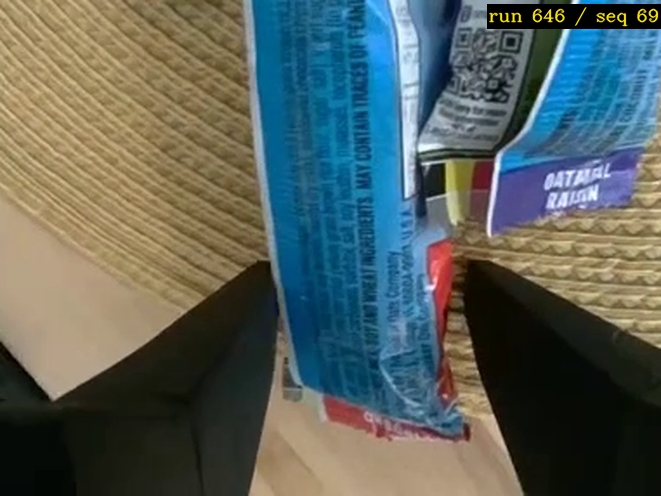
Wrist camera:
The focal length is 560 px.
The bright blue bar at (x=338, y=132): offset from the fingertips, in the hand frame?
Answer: Left by 8 mm / up by 34 mm / back by 17 mm.
